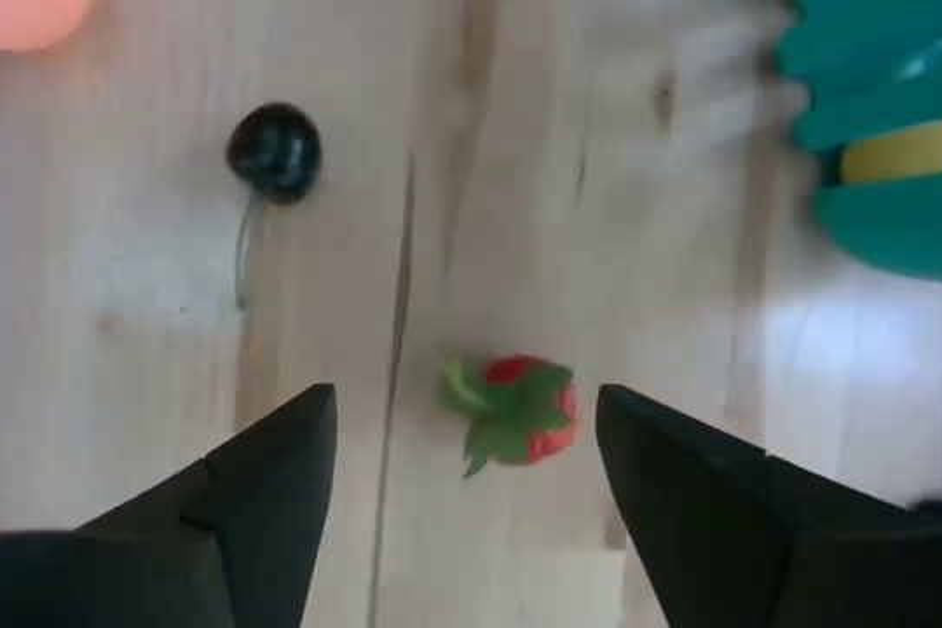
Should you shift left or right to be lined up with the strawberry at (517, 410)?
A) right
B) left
A
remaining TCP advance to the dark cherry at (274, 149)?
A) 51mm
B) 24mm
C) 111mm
A
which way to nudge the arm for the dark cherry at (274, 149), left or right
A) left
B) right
A
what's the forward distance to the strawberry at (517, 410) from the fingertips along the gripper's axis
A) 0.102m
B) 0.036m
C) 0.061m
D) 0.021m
B
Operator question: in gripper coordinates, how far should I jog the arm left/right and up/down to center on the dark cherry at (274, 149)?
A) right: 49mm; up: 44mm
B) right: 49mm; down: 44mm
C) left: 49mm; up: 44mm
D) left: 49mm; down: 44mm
C
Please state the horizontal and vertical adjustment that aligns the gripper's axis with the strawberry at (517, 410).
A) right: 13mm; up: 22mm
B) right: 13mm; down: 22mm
B
